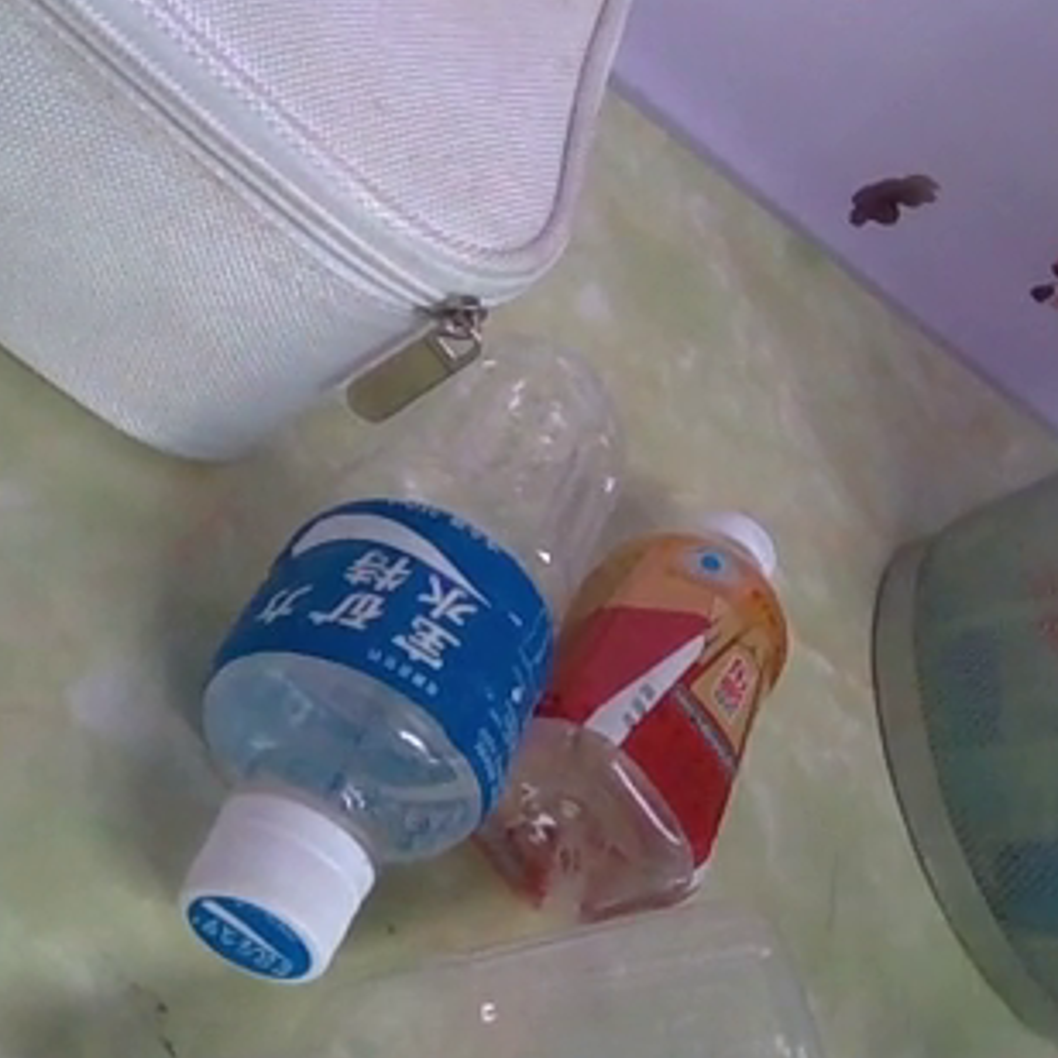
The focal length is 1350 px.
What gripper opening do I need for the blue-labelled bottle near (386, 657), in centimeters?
6.0 centimeters.
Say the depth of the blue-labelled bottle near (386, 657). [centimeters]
25.0 centimeters.
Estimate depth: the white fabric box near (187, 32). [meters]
0.226 meters.
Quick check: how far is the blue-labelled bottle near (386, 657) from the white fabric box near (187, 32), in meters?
0.114 meters.
